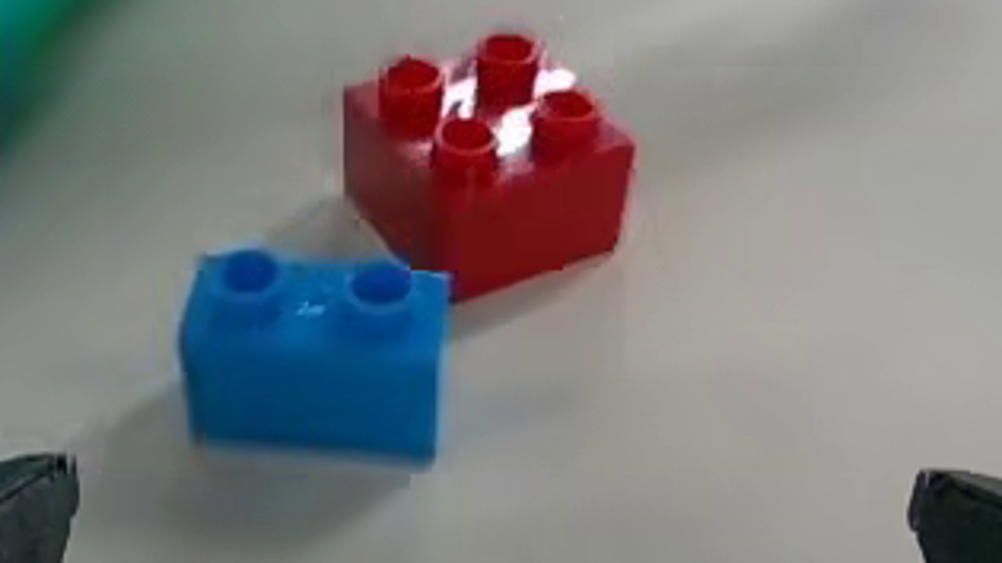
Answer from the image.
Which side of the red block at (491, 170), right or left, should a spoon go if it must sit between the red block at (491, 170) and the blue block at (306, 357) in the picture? left
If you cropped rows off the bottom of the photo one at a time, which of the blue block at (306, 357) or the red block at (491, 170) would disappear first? the blue block
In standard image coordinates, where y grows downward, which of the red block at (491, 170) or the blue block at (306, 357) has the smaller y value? the red block
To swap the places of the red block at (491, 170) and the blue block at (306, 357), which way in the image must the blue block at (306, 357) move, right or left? right
